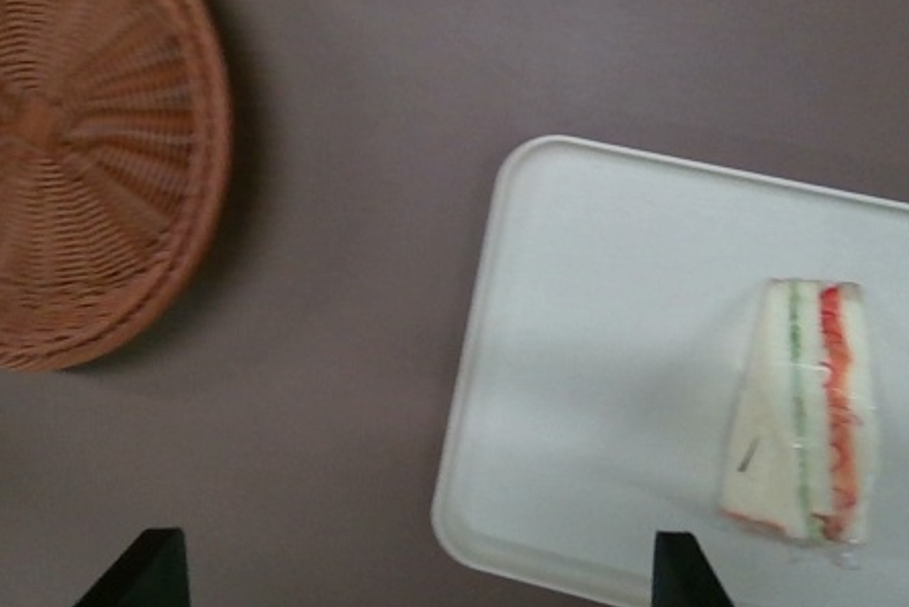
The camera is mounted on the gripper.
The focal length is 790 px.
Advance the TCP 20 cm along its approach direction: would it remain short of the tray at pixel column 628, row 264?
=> Yes
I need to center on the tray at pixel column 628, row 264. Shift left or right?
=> Right!
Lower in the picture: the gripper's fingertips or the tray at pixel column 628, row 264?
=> The gripper's fingertips
